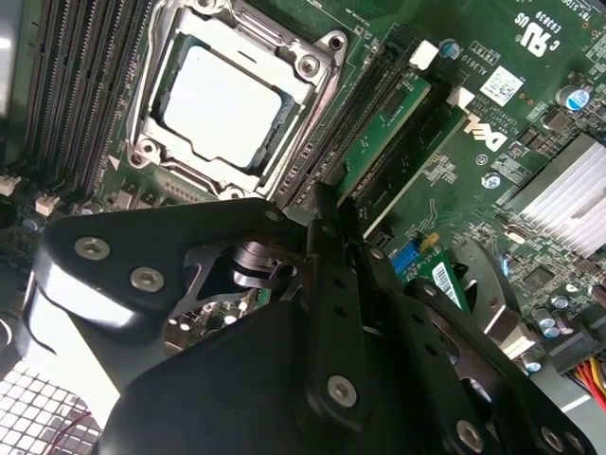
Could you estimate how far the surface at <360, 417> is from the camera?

62 mm

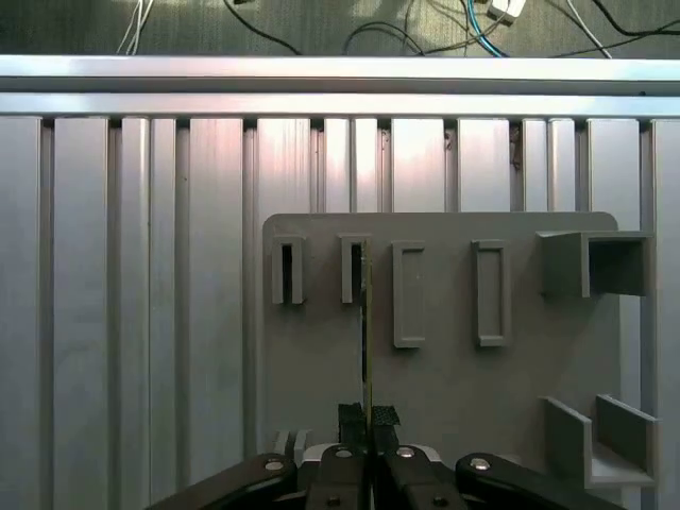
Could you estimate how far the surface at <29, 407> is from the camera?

243 mm

